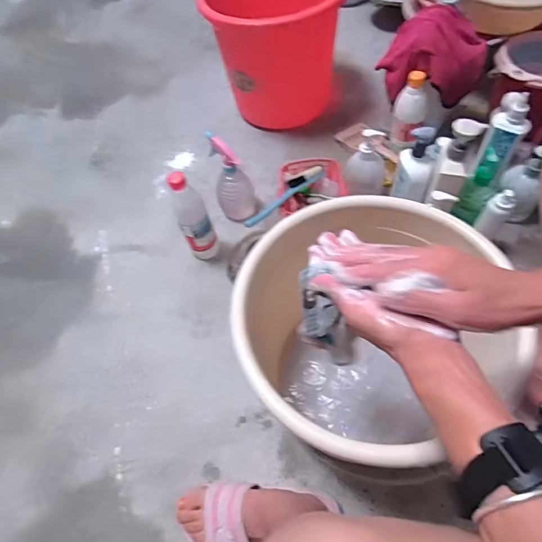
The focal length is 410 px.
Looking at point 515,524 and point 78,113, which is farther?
point 78,113

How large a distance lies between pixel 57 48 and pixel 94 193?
89.0cm

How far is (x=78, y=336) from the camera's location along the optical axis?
0.83 m

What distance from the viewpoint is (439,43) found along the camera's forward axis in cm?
82.1

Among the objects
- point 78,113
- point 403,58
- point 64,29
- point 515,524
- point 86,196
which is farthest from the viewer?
point 64,29

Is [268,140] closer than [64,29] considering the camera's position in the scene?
Yes

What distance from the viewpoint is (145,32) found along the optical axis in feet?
4.95

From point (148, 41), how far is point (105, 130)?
21.64 inches

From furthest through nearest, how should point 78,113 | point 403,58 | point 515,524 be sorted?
point 78,113, point 403,58, point 515,524

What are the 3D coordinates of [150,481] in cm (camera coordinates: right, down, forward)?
(-19.4, 33.9, 66.5)

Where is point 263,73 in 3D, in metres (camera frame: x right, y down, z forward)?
(-0.016, -0.457, 0.956)

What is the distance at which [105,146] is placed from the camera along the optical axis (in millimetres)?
1145

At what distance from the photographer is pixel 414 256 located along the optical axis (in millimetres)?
329

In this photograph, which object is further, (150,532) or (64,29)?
(64,29)

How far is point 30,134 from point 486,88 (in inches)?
49.25

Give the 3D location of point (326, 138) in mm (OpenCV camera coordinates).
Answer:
(143, -343, 1065)

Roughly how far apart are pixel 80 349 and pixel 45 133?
2.420 ft

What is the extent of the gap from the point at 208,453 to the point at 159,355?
0.21 m

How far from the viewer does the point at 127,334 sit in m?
0.81

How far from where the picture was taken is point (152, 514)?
640 mm

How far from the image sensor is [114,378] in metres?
0.77

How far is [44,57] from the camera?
1.55 meters

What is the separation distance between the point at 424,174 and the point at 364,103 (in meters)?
0.37
